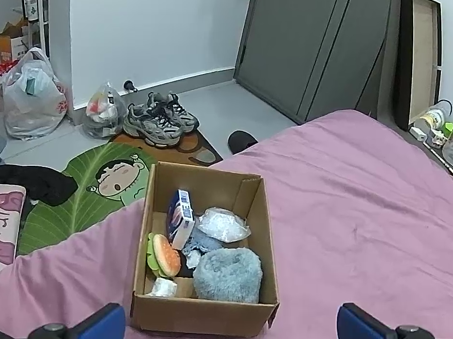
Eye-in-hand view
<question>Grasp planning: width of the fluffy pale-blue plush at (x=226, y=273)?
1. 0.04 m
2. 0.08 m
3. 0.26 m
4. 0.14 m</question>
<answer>2.</answer>
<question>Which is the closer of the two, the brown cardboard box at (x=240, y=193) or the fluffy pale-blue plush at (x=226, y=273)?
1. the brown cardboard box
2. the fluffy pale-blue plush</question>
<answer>2.</answer>
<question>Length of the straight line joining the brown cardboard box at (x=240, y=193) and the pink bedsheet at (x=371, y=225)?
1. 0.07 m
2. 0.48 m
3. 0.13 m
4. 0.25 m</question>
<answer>4.</answer>
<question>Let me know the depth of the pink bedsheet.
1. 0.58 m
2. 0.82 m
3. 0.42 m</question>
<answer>1.</answer>
